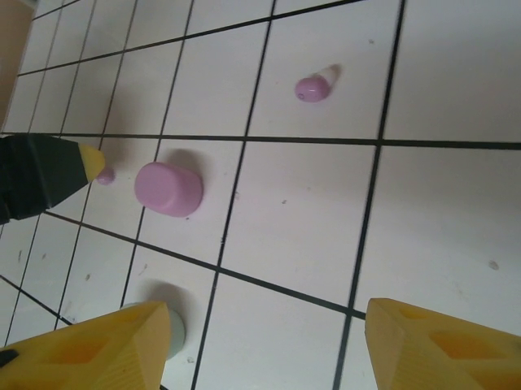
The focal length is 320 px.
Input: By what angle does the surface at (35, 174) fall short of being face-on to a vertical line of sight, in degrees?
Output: 64°
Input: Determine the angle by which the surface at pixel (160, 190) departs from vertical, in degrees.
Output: 82°
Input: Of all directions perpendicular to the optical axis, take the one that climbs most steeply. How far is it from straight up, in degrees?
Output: 56°
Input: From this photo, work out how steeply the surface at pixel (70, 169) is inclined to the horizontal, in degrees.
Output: 87°
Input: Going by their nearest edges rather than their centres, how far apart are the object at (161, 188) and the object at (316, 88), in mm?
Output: 98 mm
